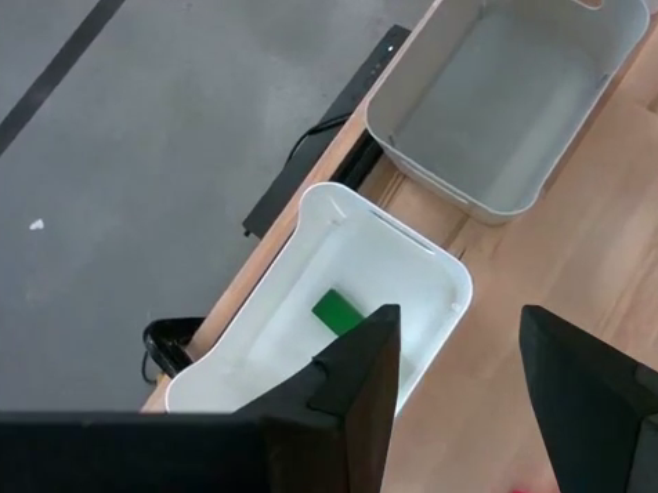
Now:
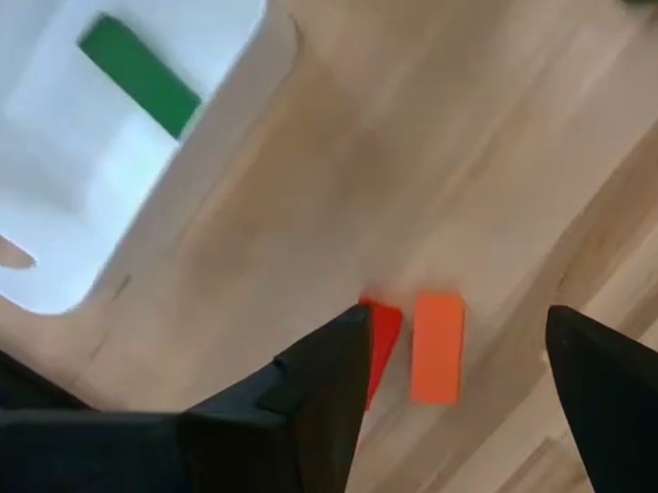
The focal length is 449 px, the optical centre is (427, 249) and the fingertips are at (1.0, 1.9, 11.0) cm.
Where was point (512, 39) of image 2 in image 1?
[606, 282]
